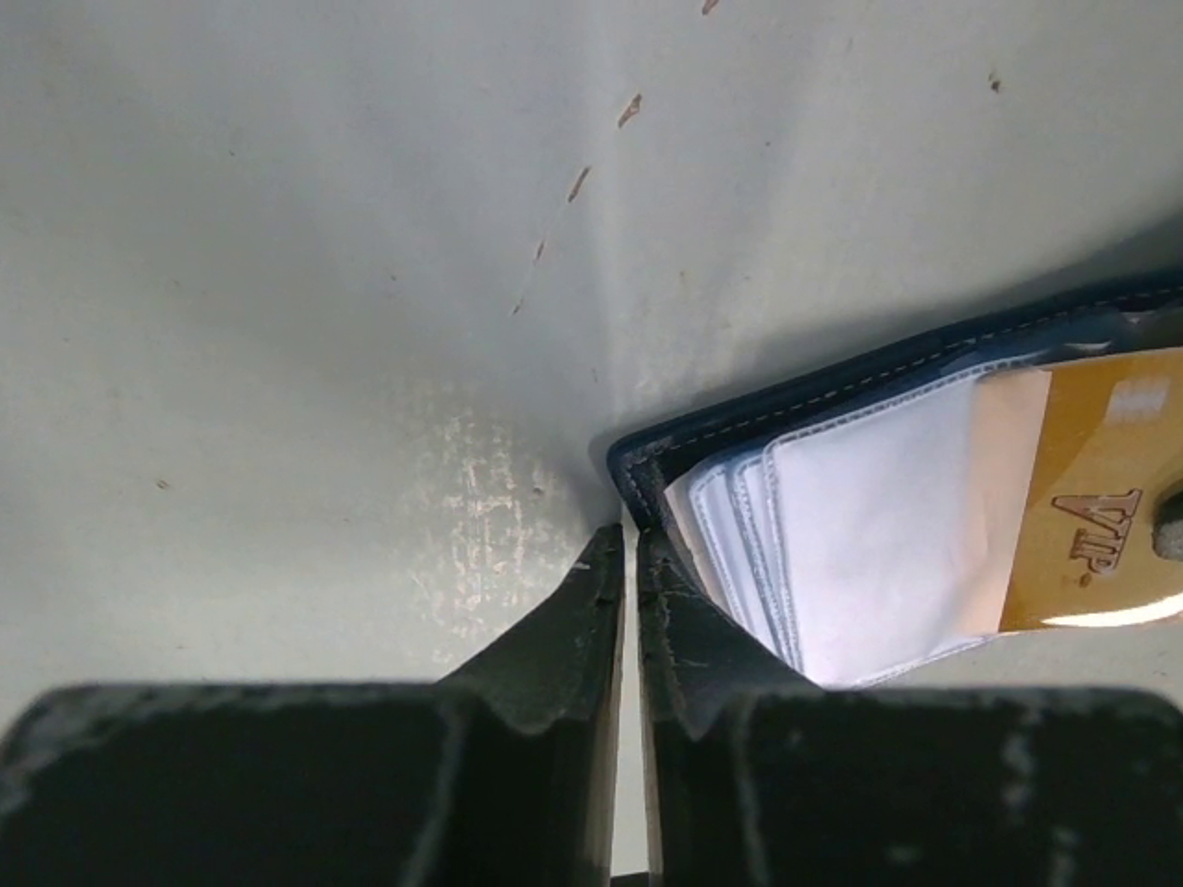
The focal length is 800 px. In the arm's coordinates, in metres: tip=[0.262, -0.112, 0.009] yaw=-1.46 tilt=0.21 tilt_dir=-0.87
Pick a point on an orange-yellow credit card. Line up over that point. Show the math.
Orange-yellow credit card: at (1167, 414)
Going straight down, the gripper lands at: (624, 535)
Error right in the image: about 0.093 m
Error up in the image: about 0.028 m
Image right, in the arm's axes = (cos(yaw), sin(yaw)) = (cos(-1.46), sin(-1.46)) = (0.111, -0.994)
Image up, in the arm's axes = (-sin(yaw), cos(yaw)) = (0.994, 0.111)
Move = error right * image right + error up * image up = 0.093 * (0.111, -0.994) + 0.028 * (0.994, 0.111) = (0.038, -0.089) m
New position = tip + move = (0.262, -0.112) + (0.038, -0.089) = (0.300, -0.201) m
Length of the move = sqrt(0.038^2 + (-0.089)^2) = 0.097 m
Lined up before the move (within 0.02 m)? 0.097 >= 0.02, so no
